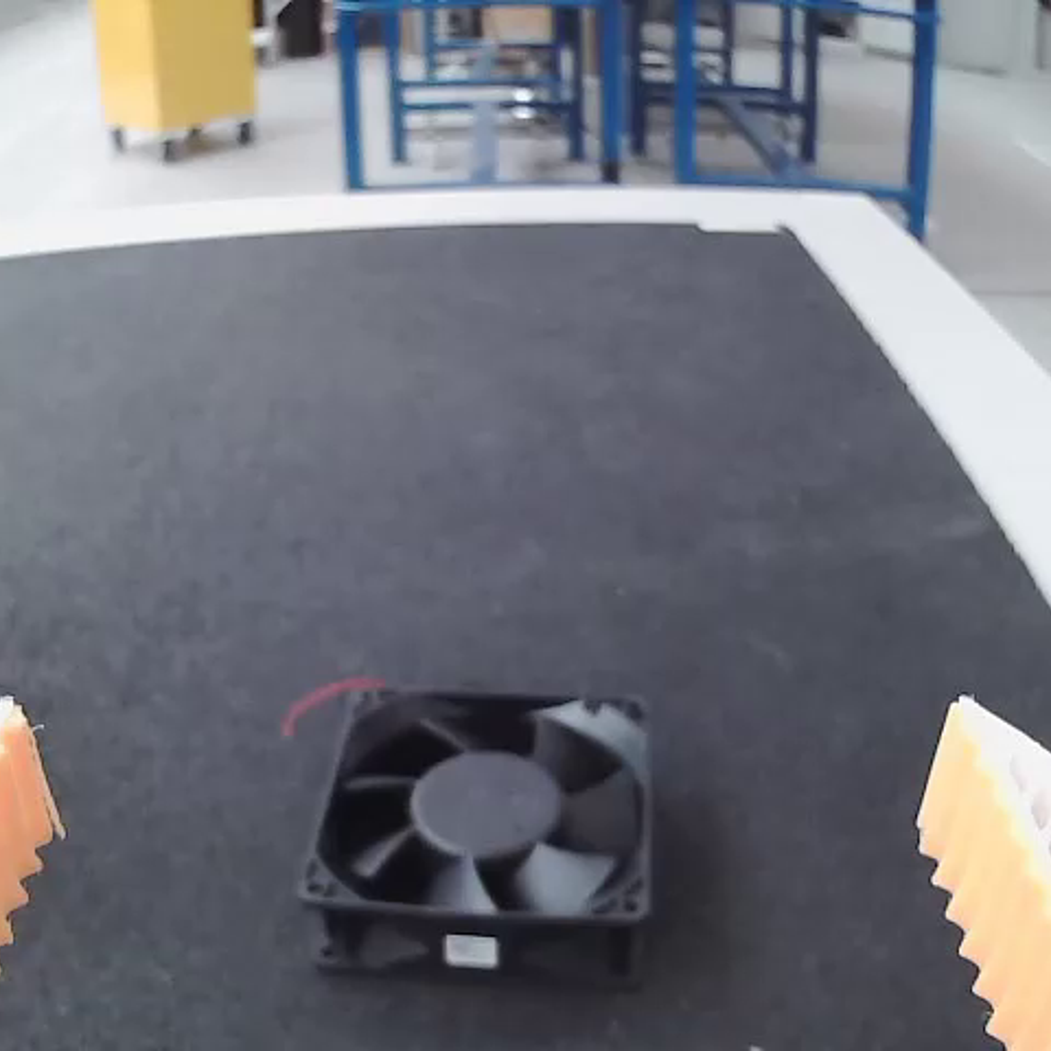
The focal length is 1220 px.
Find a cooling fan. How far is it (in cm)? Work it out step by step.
Pixel: (482, 841)
Opposite edges: (318, 828), (648, 840)
Size in pixels = √((648 - 318)² + (840 - 828)²) = 330 px
True size ≈ 9.2 cm
Distance = focal length · true size / size in pixels = 1220 · 9.2 / 330 = 34.0 cm
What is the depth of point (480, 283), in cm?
80.9
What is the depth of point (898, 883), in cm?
33.7
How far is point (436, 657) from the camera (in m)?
0.450
